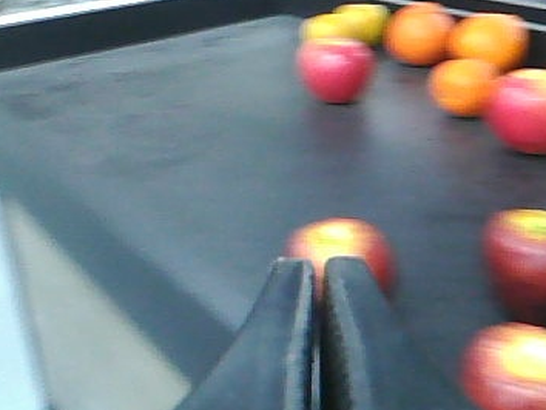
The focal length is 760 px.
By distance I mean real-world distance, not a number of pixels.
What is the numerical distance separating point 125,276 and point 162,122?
0.42m

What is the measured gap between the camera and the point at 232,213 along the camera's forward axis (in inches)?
30.44

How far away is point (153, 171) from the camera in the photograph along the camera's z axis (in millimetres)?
878

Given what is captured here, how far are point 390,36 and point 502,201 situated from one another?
0.60 metres

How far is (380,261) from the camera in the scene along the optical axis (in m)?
0.55

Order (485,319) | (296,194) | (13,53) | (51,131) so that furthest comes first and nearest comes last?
(13,53) → (51,131) → (296,194) → (485,319)

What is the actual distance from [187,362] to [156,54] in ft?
2.76

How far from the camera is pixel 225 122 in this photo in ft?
3.29

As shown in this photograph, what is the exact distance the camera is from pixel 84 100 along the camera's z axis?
43.68 inches

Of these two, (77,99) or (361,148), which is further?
(77,99)

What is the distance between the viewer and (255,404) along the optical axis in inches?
3.11

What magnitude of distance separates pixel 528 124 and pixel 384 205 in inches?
7.45

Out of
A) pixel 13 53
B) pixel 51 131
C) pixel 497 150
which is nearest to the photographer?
pixel 497 150

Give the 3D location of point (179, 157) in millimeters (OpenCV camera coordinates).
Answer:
(-111, -56, 909)

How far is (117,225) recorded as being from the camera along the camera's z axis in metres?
0.62

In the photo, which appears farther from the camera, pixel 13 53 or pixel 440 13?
pixel 13 53

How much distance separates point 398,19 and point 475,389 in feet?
2.72

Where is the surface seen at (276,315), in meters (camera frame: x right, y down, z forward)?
(0.001, 0.014, 0.098)

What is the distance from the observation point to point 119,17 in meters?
1.36

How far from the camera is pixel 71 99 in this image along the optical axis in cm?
111.9

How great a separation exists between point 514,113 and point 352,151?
0.623 feet

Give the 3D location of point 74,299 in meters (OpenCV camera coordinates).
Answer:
(-0.269, 0.127, 1.080)

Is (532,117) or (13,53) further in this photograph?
(13,53)
